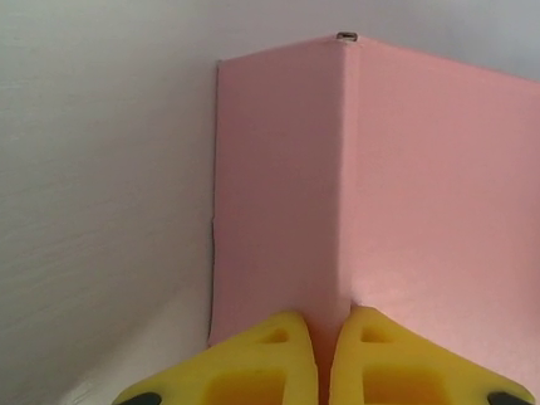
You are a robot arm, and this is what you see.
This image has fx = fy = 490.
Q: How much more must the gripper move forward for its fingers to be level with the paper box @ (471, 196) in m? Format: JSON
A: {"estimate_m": 0.036}
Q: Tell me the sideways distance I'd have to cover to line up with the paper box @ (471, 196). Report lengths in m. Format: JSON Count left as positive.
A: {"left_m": -0.039}
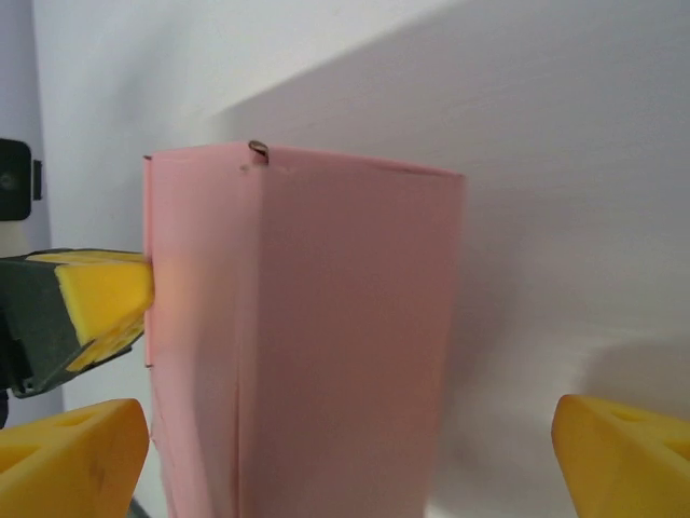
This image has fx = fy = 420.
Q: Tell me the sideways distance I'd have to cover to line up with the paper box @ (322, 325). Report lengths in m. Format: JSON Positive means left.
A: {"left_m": 0.005}
